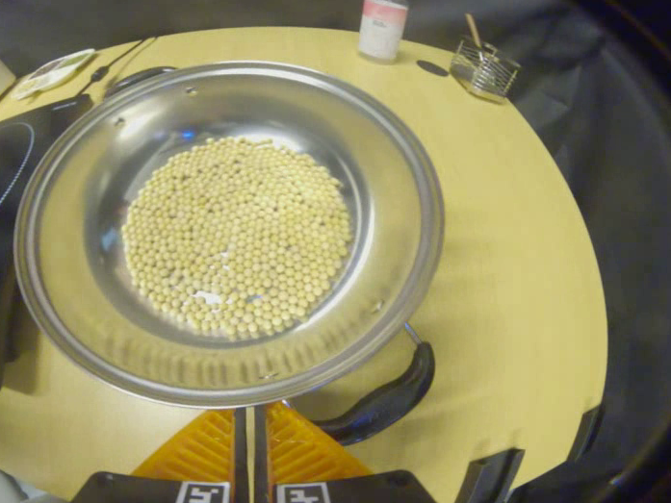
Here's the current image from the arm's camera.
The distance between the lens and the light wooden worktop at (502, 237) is 10.3 inches.
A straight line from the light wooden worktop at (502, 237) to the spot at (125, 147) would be 12.8 inches long.
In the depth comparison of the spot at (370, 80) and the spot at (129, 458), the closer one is the spot at (129, 458).
